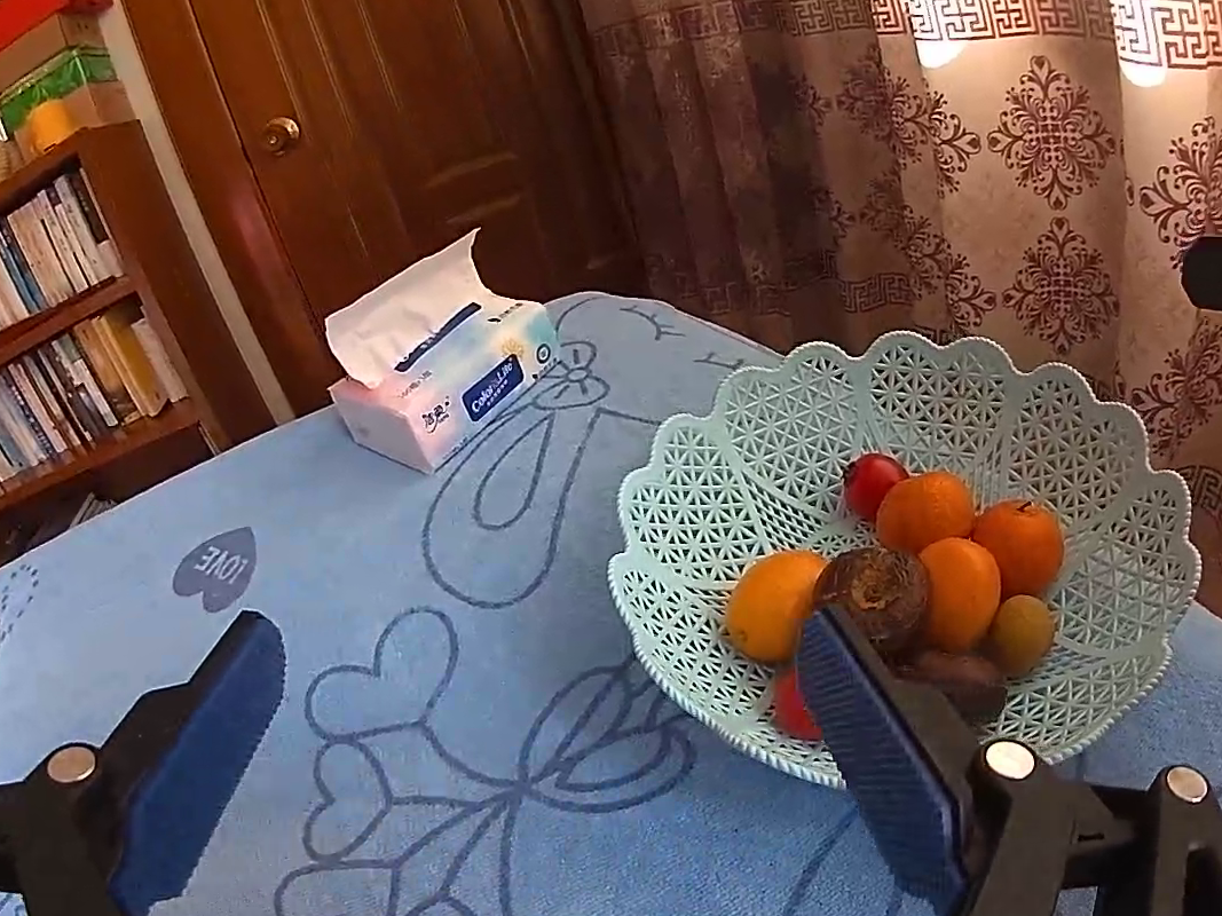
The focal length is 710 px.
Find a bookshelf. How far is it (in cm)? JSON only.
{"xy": [9, 354], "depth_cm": 104.1}
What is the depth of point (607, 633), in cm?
27.7
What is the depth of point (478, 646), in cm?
28.9
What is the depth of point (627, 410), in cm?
40.3
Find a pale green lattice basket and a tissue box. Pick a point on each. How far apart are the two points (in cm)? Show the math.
Pale green lattice basket: pixel (1109, 445), depth ≈ 21.2 cm
Tissue box: pixel (444, 400), depth ≈ 40.9 cm
Difference across the image ≈ 28.1 cm
Depth difference = 40.9 - 21.2 = 19.7 cm
Total distance = √(difference across the image² + depth difference²) = √(28.1² + 19.7²) = 34.3 cm
